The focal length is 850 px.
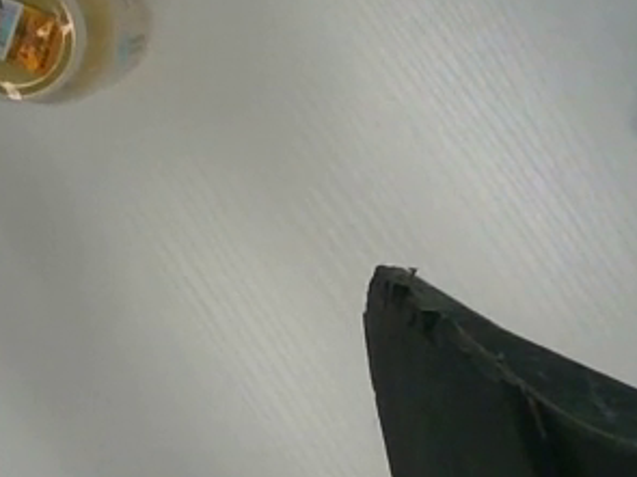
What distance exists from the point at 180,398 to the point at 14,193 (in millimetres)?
117

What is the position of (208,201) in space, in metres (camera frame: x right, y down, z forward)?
(-0.047, -0.015, 0.354)

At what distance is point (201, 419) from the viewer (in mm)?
381

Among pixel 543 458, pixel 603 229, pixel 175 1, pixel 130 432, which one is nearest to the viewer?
pixel 543 458

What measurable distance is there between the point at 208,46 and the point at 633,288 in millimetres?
197

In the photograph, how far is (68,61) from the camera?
247 mm

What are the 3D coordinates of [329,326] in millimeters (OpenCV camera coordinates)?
(3, 37, 370)

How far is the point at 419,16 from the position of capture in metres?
0.335

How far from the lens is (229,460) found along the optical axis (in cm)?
38.7

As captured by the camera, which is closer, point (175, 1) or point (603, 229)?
point (175, 1)

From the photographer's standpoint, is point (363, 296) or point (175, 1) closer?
point (175, 1)

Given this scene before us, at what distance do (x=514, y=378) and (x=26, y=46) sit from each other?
195 mm

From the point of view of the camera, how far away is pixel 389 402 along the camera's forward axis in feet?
0.457

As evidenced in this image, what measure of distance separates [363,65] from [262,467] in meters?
0.183

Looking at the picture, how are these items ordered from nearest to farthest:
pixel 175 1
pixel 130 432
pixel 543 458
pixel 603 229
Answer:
pixel 543 458
pixel 175 1
pixel 603 229
pixel 130 432

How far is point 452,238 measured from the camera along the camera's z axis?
14.17 inches

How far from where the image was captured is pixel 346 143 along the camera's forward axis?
1.143 feet

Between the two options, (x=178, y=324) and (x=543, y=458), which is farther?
(x=178, y=324)

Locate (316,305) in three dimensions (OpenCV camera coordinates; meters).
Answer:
(-0.002, 0.028, 0.367)

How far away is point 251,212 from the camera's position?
356mm

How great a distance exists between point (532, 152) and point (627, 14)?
0.062 meters

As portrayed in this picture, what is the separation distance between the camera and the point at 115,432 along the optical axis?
383 mm

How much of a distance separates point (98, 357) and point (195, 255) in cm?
6.6
